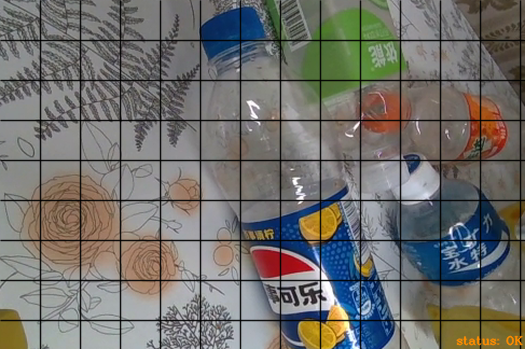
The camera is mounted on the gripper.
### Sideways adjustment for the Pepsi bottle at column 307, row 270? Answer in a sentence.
Taken left-right from the claw, the Pepsi bottle at column 307, row 270 is located 3.5 centimetres right.

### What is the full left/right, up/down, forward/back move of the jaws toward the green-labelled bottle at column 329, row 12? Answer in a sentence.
In gripper coordinates, the offset from the fingertips to the green-labelled bottle at column 329, row 12 is 5.4 centimetres right, 5.2 centimetres up and 17.3 centimetres forward.

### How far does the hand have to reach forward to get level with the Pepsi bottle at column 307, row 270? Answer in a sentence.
The gripper's remaining advance to be level with the Pepsi bottle at column 307, row 270 is 8.1 centimetres.

